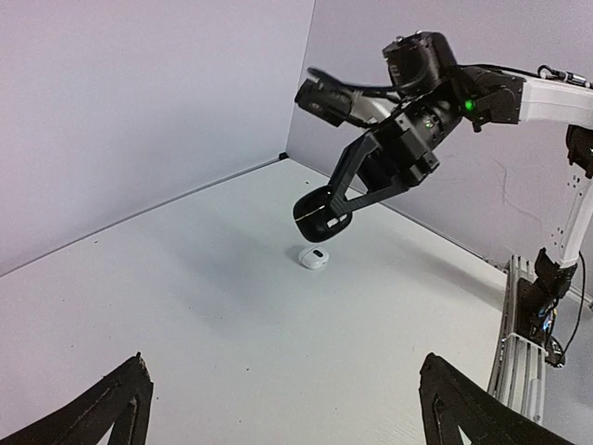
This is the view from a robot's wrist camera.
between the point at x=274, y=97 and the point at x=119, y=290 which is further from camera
the point at x=274, y=97

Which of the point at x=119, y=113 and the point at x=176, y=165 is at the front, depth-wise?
the point at x=119, y=113

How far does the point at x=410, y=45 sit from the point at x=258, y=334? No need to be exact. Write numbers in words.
forty-one centimetres

